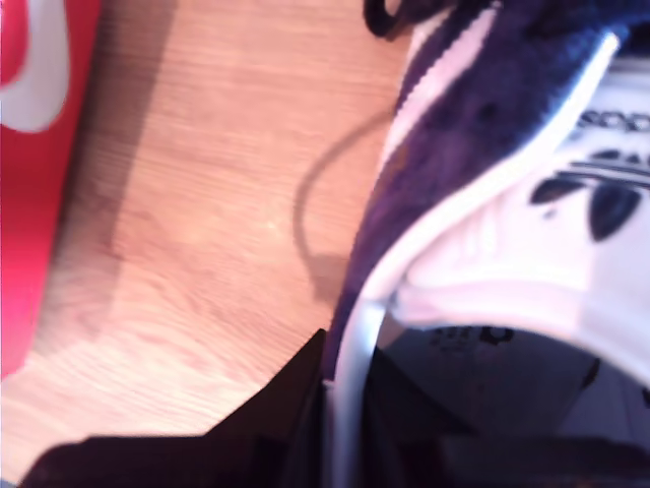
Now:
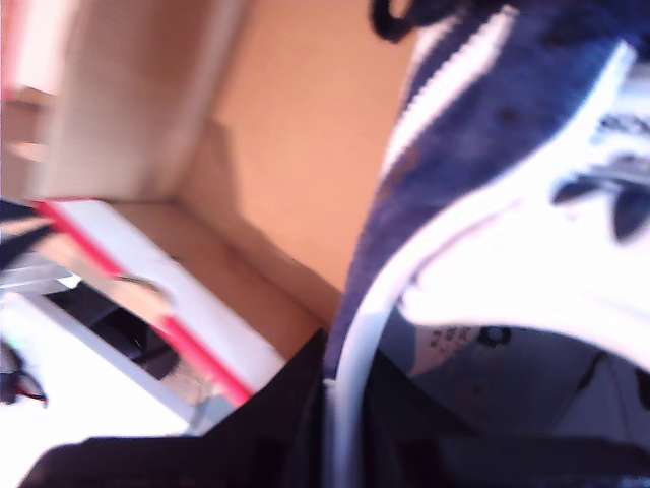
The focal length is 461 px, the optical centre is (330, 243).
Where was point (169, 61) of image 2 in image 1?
out of view
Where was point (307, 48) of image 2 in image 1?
out of view
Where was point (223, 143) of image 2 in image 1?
out of view
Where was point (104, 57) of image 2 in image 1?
out of view
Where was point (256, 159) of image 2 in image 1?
out of view
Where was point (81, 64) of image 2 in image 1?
out of view
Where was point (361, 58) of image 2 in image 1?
out of view
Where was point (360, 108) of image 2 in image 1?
out of view
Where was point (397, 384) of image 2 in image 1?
on the gripper
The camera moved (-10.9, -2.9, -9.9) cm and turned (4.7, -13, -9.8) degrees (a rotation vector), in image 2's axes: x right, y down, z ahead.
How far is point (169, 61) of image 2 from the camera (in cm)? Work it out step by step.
Same point in image 1: out of view, so can't triangulate
Depth: about 32.1 cm
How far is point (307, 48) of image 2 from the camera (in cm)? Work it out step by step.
Same point in image 1: out of view, so can't triangulate
Depth: about 31.9 cm
